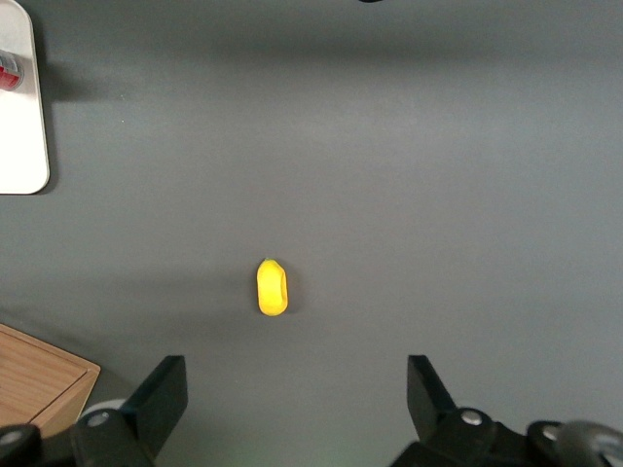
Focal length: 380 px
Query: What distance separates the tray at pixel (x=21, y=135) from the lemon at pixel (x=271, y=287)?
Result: Around 0.426 metres
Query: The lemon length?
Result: Around 0.086 metres
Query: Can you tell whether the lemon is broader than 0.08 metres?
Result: Nope
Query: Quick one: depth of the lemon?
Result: Around 0.550 metres
